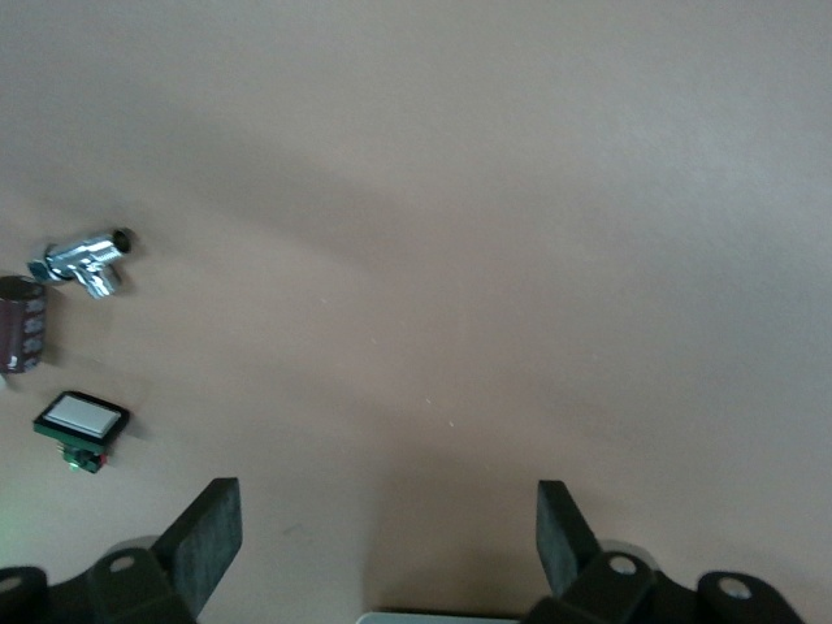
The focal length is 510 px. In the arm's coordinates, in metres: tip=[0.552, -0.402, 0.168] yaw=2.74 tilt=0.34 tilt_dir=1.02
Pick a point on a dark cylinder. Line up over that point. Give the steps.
Dark cylinder: pixel (20, 326)
Where the gripper would land: (416, 303)
Gap right in the image: about -0.257 m
Gap up in the image: about -0.009 m
Image right, in the arm's axes = (cos(yaw), sin(yaw)) = (cos(2.74), sin(2.74)) = (-0.920, 0.391)
Image up, in the arm's axes = (-sin(yaw), cos(yaw)) = (-0.391, -0.920)
Move = gap right * image right + gap up * image up = -0.257 * (-0.920, 0.391) + (-0.009) * (-0.391, -0.920) = (0.240, -0.092) m
Goal = tip + move = (0.552, -0.402) + (0.240, -0.092) = (0.792, -0.494) m
Length of the move = sqrt(0.240^2 + (-0.092)^2) = 0.257 m
Already lined up (within 0.02 m)? 0.257 >= 0.02, so no
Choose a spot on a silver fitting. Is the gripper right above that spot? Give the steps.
Silver fitting: pixel (85, 260)
Where the gripper would land: (416, 303)
Gap right in the image: about -0.199 m
Gap up in the image: about 0.035 m
Image right, in the arm's axes = (cos(yaw), sin(yaw)) = (cos(2.74), sin(2.74)) = (-0.920, 0.391)
Image up, in the arm's axes = (-sin(yaw), cos(yaw)) = (-0.391, -0.920)
Move = gap right * image right + gap up * image up = -0.199 * (-0.920, 0.391) + 0.035 * (-0.391, -0.920) = (0.169, -0.110) m
Goal = tip + move = (0.552, -0.402) + (0.169, -0.110) = (0.721, -0.512) m
Length of the move = sqrt(0.169^2 + (-0.110)^2) = 0.202 m
Lined up (within 0.02 m)? 0.202 >= 0.02, so no
